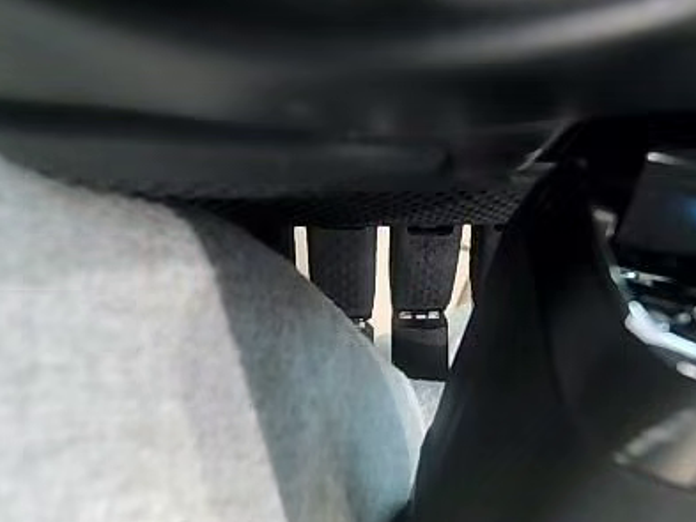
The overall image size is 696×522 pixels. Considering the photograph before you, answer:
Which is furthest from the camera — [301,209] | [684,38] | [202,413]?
[301,209]

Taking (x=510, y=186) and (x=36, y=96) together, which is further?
(x=510, y=186)

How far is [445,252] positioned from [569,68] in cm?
8.3

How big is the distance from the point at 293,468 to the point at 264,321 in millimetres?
20

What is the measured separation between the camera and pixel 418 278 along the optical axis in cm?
13.6

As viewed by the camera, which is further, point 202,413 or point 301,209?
point 301,209

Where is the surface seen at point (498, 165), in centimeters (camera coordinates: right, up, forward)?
(1.8, 1.1, 6.3)

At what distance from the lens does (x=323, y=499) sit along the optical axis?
0.07 m

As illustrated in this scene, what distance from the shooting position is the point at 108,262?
0.06 metres

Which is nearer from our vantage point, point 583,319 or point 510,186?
point 583,319

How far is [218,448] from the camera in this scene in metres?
0.07

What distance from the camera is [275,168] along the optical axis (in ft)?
0.21

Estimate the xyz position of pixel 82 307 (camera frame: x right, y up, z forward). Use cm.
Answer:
(-2.8, -0.5, 6.0)

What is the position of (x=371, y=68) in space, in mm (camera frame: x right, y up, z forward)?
(2, 17, 49)

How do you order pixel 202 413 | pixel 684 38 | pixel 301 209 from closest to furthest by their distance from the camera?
pixel 684 38, pixel 202 413, pixel 301 209

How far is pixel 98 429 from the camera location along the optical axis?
0.185 ft

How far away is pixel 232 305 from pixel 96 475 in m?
0.03

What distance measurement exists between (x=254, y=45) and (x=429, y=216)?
5.3 cm

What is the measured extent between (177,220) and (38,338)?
0.02 m

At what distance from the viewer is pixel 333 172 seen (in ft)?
0.21

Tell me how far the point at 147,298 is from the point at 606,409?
5.1 cm

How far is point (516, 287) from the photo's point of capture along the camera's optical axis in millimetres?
58

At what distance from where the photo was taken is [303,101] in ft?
0.17
